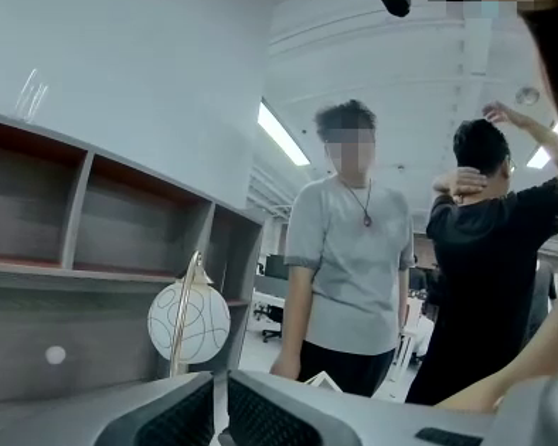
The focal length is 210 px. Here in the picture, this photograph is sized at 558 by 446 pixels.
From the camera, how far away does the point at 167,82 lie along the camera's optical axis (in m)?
0.552

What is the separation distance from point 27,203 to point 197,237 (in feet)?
1.294

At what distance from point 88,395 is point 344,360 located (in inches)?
31.28

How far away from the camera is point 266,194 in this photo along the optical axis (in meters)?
4.579

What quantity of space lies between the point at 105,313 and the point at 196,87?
752 mm

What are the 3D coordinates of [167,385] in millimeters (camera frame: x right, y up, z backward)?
(-44, -68, -65)

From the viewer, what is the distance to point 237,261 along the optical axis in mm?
744

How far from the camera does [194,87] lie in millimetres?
647

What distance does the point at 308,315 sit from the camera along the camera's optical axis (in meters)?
0.699

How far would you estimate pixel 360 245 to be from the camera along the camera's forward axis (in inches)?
28.69

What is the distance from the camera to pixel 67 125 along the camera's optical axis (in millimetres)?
313

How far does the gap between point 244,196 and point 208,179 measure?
0.674 ft

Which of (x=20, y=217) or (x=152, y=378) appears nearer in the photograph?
(x=20, y=217)

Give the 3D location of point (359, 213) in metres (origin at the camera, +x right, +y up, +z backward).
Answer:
(0.272, 0.038, -0.754)

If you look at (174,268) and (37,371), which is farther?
(174,268)

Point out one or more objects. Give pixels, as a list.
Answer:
- lamp (189, 323)

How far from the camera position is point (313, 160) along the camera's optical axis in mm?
3481

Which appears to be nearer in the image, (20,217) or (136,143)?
(20,217)
